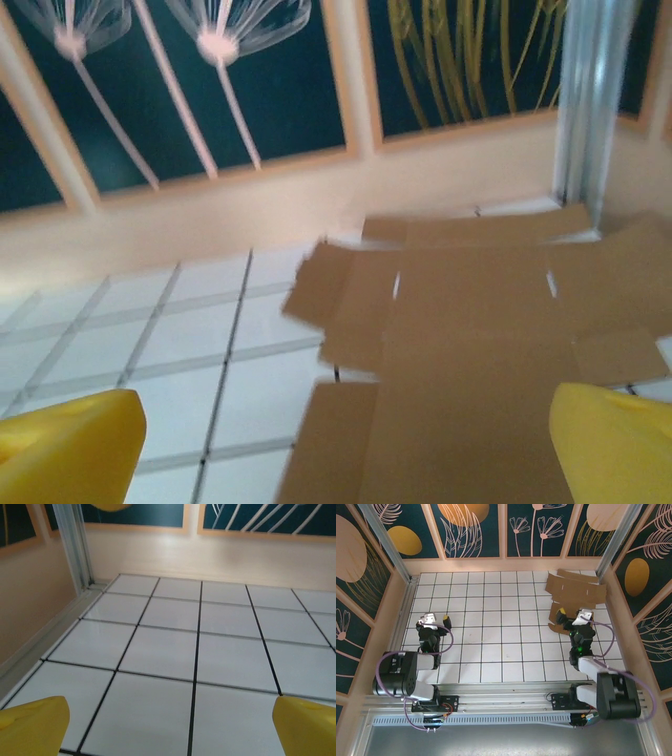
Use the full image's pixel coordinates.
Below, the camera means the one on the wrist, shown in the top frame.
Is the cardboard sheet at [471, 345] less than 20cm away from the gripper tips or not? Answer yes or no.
no

